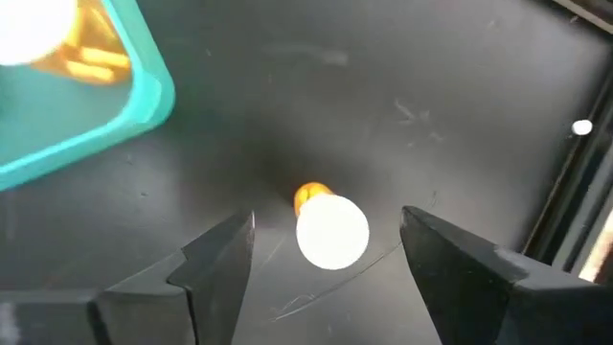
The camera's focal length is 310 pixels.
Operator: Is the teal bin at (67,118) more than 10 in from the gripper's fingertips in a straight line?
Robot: No.
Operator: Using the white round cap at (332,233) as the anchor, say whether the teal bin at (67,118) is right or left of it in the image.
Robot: left
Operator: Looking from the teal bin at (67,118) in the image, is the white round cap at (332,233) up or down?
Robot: down
